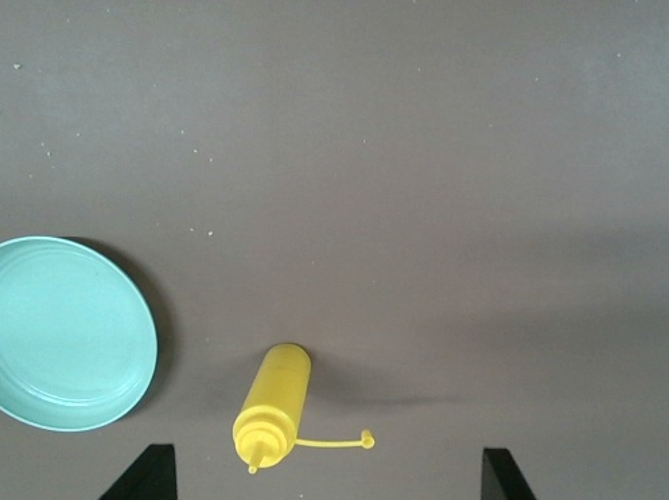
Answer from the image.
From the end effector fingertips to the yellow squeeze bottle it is 23.1cm.
